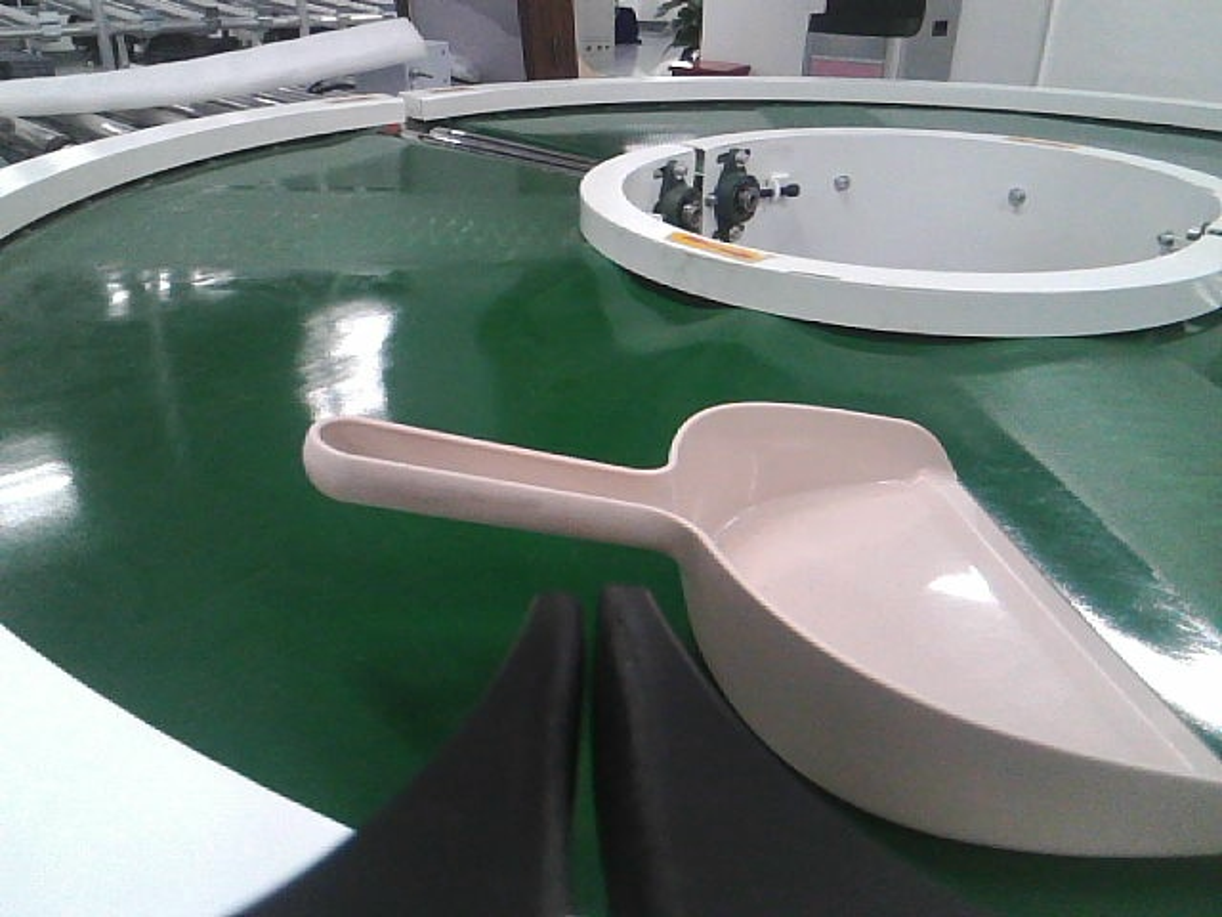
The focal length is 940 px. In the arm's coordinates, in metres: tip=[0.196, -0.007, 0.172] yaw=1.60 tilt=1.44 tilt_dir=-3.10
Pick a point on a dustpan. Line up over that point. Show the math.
Dustpan: at (860, 595)
Spot straight below the gripper: (584, 658)
Offset right in the picture ≈ 0.110 m
Offset up in the picture ≈ 0.201 m
Picture right, in the arm's axes = (cos(yaw), sin(yaw)) = (cos(1.60), sin(1.60)) = (-0.029, 1.000)
Picture up, in the arm's axes = (-sin(yaw), cos(yaw)) = (-1.000, -0.029)
Move = offset right * picture right + offset up * picture up = 0.110 * (-0.029, 1.000) + 0.201 * (-1.000, -0.029) = (-0.204, 0.104) m
Goal = tip + move = (0.196, -0.007) + (-0.204, 0.104) = (-0.008, 0.097) m
Length of the move = sqrt((-0.204)^2 + 0.104^2) = 0.229 m
Lined up before the move (within 0.02 m)? 0.229 >= 0.02, so no
